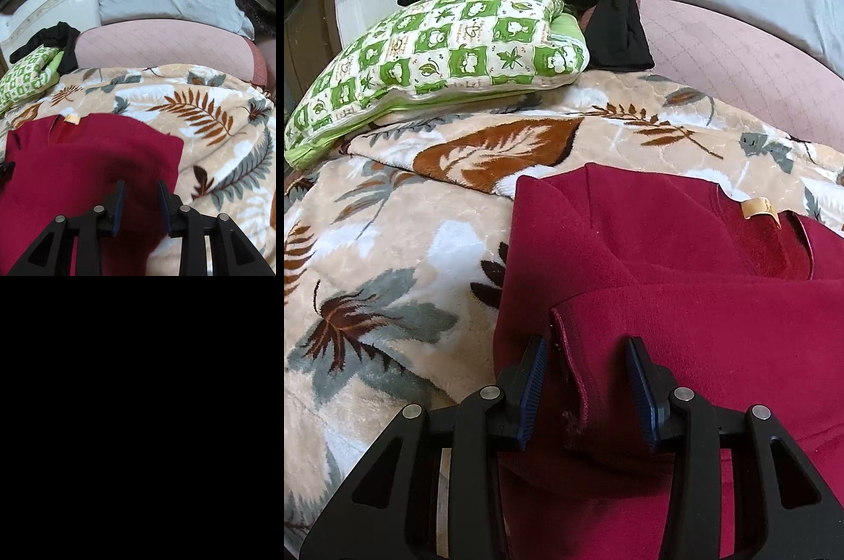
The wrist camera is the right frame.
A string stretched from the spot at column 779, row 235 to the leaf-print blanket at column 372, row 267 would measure 302 mm.
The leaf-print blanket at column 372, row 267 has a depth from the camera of 158 mm.
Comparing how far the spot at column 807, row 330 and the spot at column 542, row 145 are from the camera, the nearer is the spot at column 807, row 330.
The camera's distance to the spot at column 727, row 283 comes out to 119 mm.
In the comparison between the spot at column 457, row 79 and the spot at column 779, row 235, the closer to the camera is the spot at column 779, row 235.
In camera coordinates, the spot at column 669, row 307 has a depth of 109 mm.
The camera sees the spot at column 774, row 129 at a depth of 250 mm.
